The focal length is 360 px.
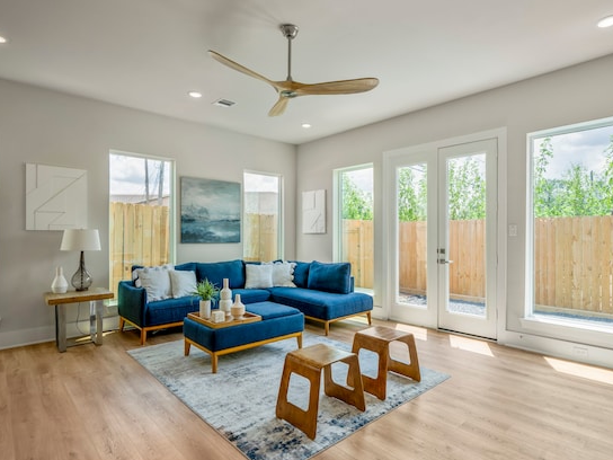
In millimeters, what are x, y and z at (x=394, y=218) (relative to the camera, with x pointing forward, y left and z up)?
(5205, -1281, 170)

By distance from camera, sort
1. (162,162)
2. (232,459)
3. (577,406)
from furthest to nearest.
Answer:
(162,162) → (577,406) → (232,459)

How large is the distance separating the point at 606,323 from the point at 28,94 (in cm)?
655

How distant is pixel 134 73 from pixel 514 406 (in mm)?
4563

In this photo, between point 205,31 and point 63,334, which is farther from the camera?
point 63,334

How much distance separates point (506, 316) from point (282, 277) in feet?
10.0

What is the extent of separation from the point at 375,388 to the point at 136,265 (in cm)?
355

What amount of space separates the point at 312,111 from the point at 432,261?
2548 millimetres

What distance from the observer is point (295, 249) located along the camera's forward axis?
22.2ft

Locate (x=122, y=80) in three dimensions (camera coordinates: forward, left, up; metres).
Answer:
(4.01, 1.99, 1.62)

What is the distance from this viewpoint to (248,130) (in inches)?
231

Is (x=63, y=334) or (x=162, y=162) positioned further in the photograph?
(x=162, y=162)

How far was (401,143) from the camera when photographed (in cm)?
509

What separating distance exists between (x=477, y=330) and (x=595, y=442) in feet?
7.10

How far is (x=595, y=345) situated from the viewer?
3372mm

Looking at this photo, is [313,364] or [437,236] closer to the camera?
[313,364]

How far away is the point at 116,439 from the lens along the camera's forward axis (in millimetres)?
2266

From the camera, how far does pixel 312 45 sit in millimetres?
3194

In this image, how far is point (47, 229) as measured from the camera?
430 centimetres

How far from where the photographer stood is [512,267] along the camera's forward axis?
3961 millimetres

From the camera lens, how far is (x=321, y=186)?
249 inches

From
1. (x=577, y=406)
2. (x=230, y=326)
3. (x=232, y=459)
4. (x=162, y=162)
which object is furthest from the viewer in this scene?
(x=162, y=162)

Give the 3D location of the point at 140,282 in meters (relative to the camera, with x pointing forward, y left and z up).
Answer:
(4.41, 1.98, -0.63)
